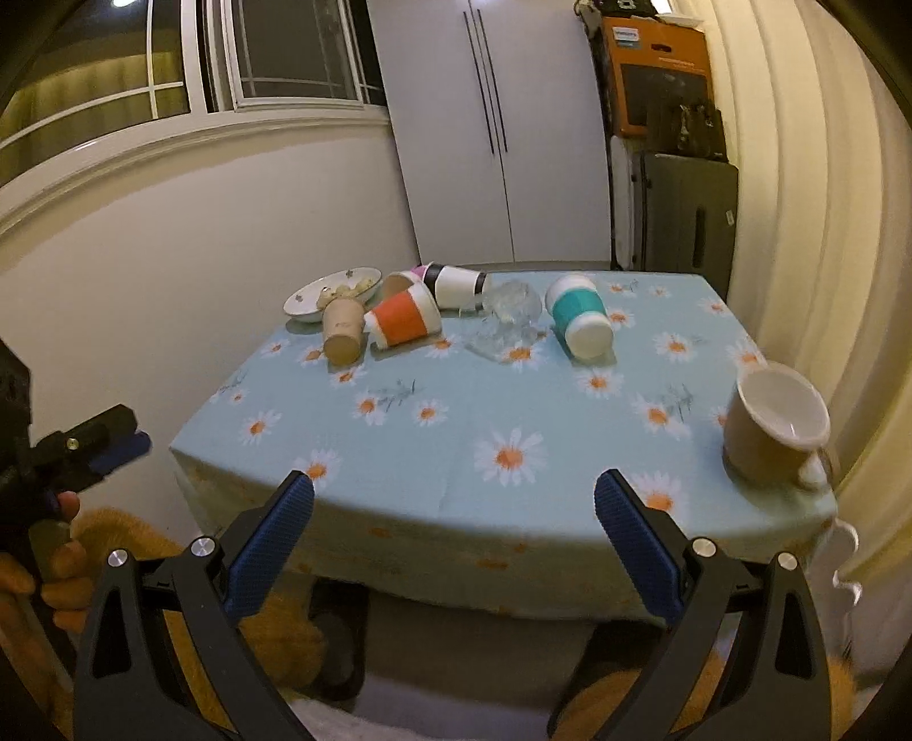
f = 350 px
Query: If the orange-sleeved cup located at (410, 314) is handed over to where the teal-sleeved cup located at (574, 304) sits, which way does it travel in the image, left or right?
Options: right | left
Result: right
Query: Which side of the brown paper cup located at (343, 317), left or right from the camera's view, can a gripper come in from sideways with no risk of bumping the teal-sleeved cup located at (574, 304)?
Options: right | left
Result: left
